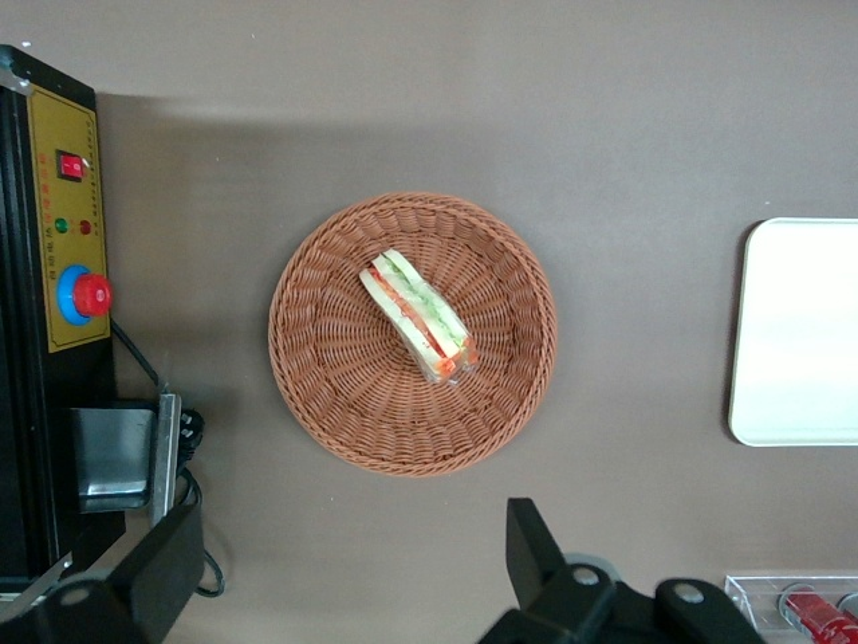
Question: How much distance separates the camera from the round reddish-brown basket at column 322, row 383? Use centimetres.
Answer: The camera is 56.8 centimetres from the round reddish-brown basket at column 322, row 383.

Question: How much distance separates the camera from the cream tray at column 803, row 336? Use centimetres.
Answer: The camera is 59.9 centimetres from the cream tray at column 803, row 336.

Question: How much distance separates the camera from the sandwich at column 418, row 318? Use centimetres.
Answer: The camera is 47.6 centimetres from the sandwich at column 418, row 318.

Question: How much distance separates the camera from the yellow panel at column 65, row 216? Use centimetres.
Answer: The camera is 47.6 centimetres from the yellow panel at column 65, row 216.

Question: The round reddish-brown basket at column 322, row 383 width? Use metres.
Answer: I'd estimate 0.292 metres.

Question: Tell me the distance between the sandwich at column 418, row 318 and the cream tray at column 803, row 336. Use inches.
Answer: Roughly 18.1 inches in a straight line.

